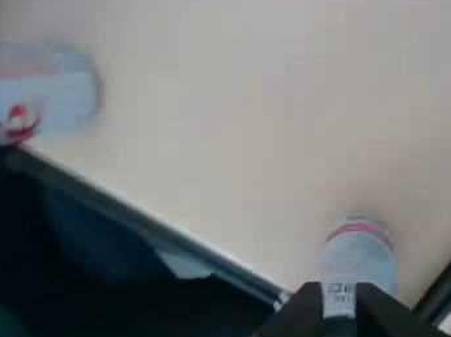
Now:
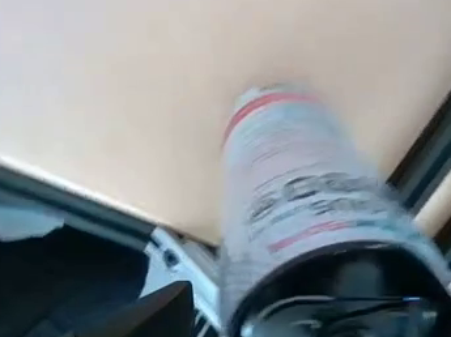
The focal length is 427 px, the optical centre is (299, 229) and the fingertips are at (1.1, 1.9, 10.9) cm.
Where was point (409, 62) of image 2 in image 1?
[447, 206]
